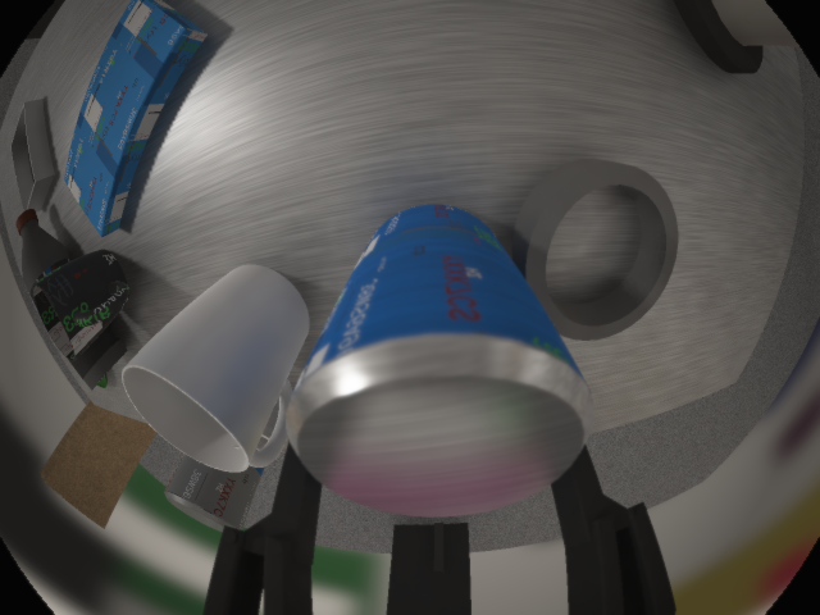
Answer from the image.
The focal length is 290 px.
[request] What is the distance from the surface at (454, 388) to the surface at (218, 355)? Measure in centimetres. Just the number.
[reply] 9.8
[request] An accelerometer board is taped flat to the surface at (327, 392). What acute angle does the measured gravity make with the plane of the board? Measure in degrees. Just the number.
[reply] 46
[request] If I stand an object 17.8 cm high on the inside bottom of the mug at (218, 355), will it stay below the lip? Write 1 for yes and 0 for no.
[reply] 0
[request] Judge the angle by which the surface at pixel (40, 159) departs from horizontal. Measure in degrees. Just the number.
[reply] 90
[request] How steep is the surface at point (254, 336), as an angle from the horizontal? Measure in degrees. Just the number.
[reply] 89
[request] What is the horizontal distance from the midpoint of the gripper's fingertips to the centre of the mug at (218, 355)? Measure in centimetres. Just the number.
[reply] 10.8
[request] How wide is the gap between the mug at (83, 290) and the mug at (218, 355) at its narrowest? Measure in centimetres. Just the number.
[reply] 7.0
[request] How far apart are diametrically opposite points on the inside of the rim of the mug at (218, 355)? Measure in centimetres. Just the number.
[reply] 6.9
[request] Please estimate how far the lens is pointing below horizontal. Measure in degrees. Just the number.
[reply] 59
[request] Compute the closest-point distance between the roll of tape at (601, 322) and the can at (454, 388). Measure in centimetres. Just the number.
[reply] 0.6
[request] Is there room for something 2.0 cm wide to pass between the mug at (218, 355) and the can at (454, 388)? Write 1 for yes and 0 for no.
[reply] 1
